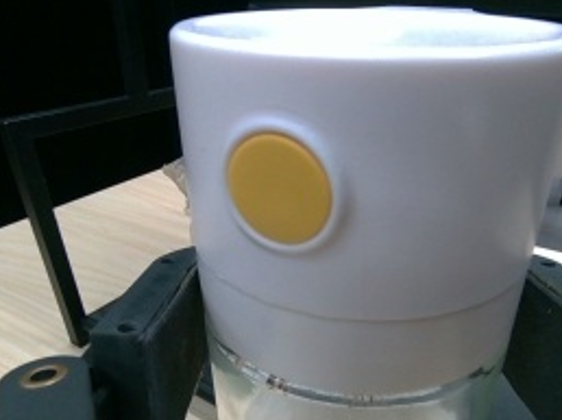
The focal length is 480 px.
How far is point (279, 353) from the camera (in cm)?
6.0
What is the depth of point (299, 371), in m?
0.060
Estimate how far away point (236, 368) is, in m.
0.068
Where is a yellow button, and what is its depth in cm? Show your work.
Pixel: (277, 173)
Opposite edges: (238, 146), (321, 229)
Size in pixels = √((321 − 238)² + (229 − 146)²) = 117 px
Real size ≈ 1.2 cm
Distance from the camera = focal length × real size / size in pixels = 480 × 1.2 / 117 = 4.9 cm
